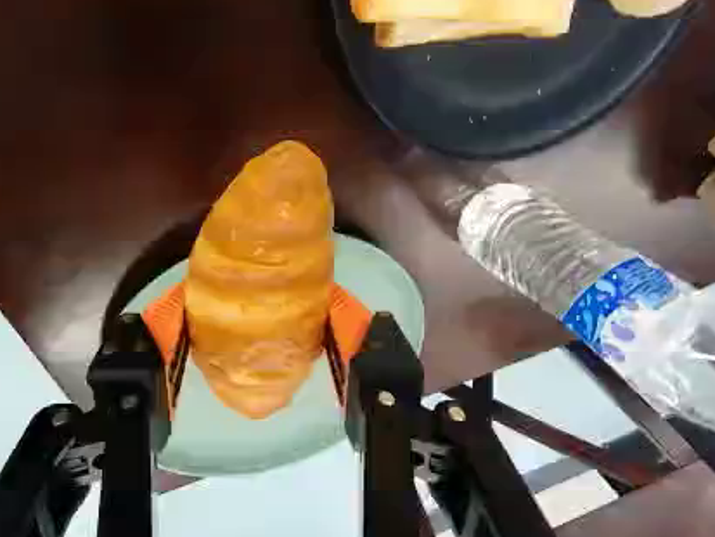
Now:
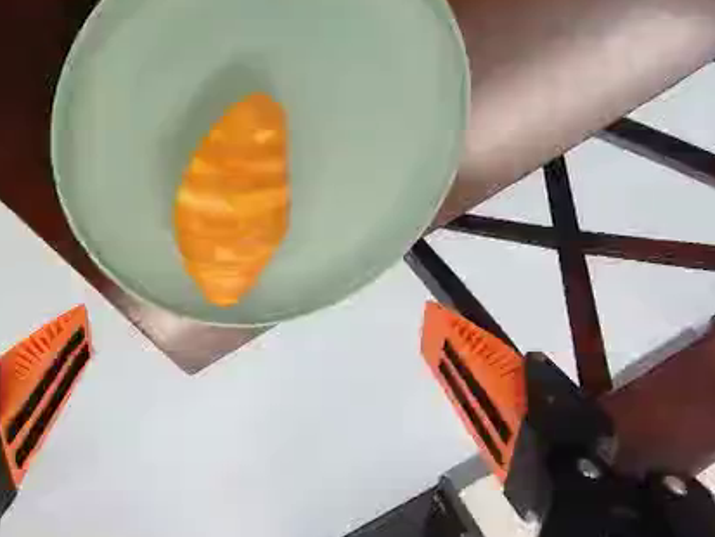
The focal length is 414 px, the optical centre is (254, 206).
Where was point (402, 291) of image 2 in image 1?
hidden
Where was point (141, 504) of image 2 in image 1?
hidden
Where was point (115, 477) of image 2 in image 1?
hidden
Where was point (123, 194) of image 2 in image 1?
hidden
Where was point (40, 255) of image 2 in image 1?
hidden
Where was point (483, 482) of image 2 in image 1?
out of view
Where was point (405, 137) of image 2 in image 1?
hidden
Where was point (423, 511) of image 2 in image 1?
out of view
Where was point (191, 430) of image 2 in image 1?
hidden
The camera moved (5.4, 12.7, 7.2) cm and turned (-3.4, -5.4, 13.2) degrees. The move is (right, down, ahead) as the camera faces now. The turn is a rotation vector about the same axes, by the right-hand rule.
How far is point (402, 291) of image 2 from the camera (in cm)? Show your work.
In image 1: hidden, so can't triangulate
Estimated depth ≈ 147.8 cm
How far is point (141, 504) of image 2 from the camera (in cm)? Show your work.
In image 1: hidden, so can't triangulate
Estimated depth ≈ 176.9 cm
